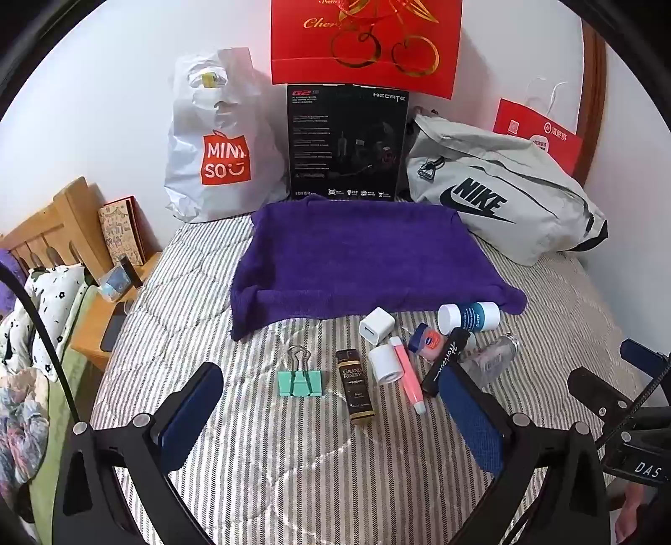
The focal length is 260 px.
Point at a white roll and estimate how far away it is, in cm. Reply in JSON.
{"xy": [386, 363], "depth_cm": 23.2}
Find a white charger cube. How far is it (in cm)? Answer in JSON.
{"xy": [376, 326], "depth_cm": 26.2}
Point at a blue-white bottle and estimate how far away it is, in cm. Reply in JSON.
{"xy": [470, 317], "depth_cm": 26.0}
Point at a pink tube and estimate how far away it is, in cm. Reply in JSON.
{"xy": [408, 377], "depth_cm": 23.1}
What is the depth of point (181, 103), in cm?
26.0
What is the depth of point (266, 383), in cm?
24.1
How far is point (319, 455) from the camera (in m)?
0.192
